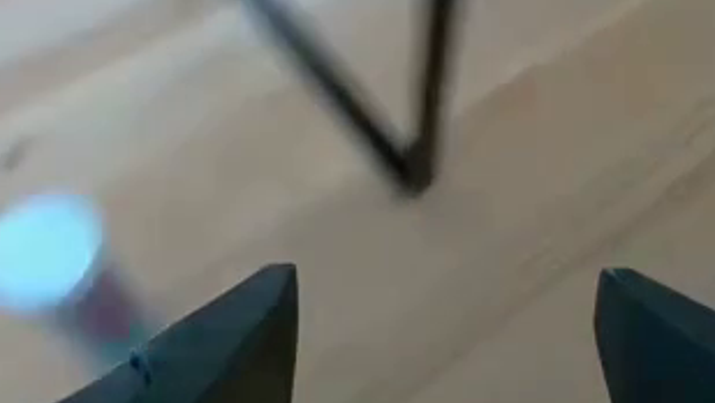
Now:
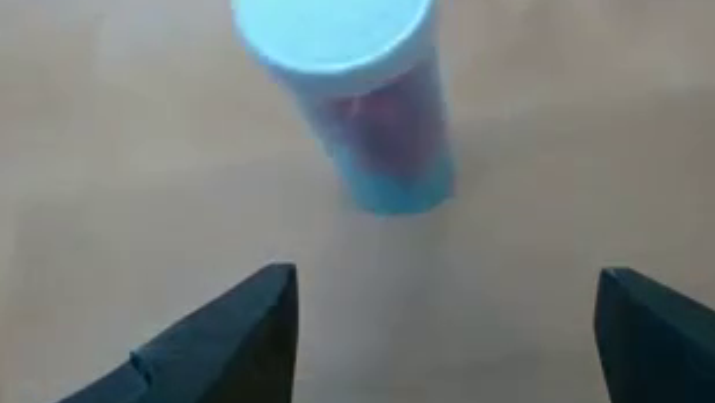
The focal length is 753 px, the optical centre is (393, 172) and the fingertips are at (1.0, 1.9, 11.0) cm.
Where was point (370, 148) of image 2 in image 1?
[99, 322]
